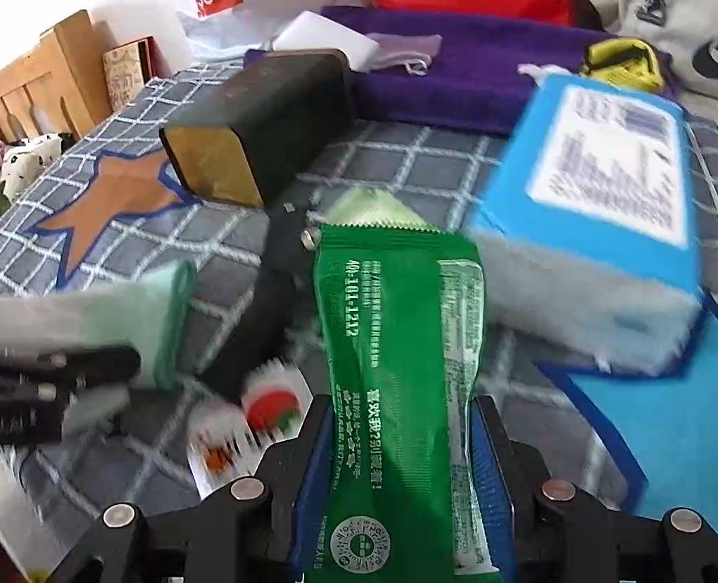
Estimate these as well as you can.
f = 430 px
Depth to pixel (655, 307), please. about 0.126 metres
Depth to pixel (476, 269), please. about 0.126 metres
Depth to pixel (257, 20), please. about 0.425 metres
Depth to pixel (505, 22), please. about 0.375 metres
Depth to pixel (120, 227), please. about 0.282 metres
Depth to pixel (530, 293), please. about 0.156 metres
